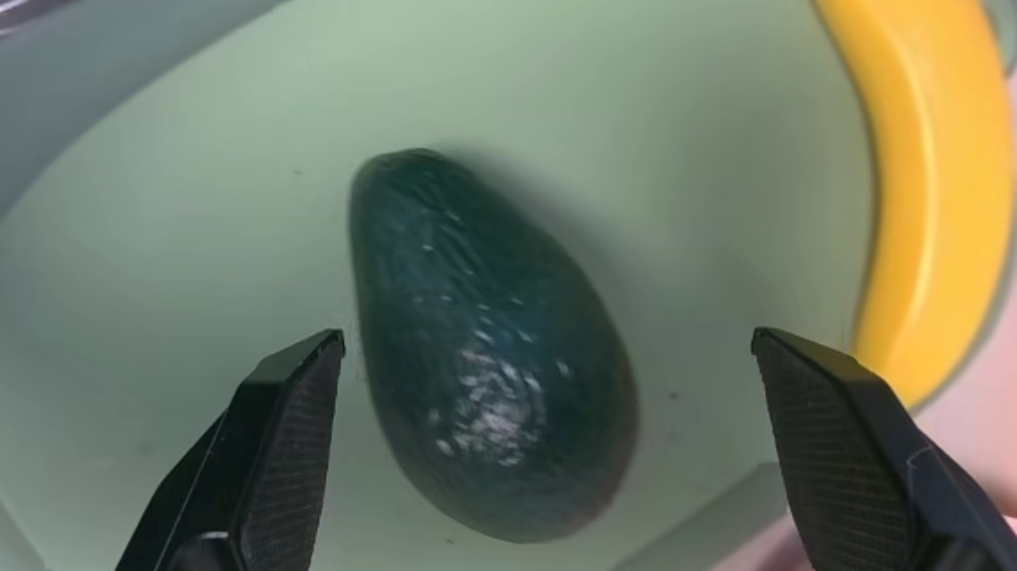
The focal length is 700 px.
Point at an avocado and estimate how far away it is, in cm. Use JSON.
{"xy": [491, 357], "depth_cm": 14.1}
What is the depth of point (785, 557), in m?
0.220
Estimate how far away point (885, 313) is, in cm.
21.2
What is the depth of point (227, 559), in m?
0.079
